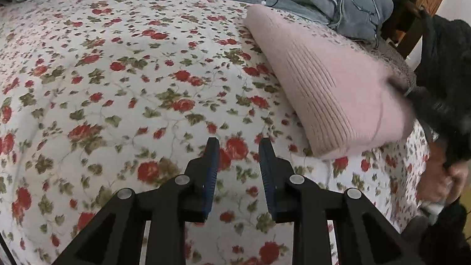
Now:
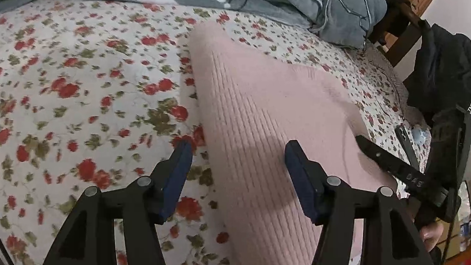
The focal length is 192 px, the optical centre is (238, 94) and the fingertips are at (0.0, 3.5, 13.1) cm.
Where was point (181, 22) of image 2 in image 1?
[233, 11]
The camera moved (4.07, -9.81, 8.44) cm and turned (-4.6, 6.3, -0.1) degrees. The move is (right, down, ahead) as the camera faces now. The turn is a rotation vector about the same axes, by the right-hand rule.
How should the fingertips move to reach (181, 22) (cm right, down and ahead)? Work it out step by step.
Same point in image 1: (233, 11)
Lens distortion: too large to triangulate
Depth by eye ≈ 29.9 cm
Right of the camera ≈ -9.6 cm
Down from the camera ≈ -12.2 cm
Offset = (right, down, depth) - fingertips = (-9.6, -12.2, 29.9) - (0.0, 3.5, 13.1) = (-9.6, -15.7, 16.8) cm
If I closed now, would that point be between the fingertips? no
